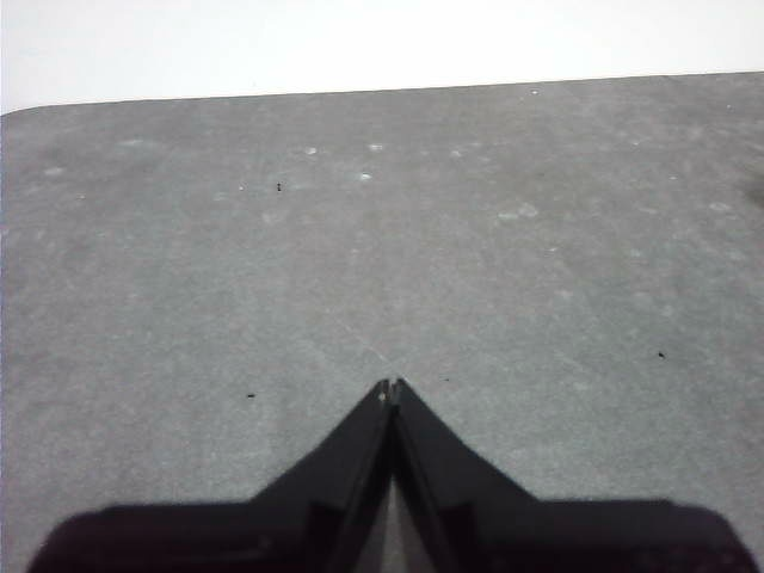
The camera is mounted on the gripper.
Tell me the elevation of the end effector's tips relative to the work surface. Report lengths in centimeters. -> ~10.5 centimeters.
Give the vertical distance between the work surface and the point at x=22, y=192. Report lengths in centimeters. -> ~0.0 centimeters.
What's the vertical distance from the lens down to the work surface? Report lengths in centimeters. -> ~20.4 centimeters.
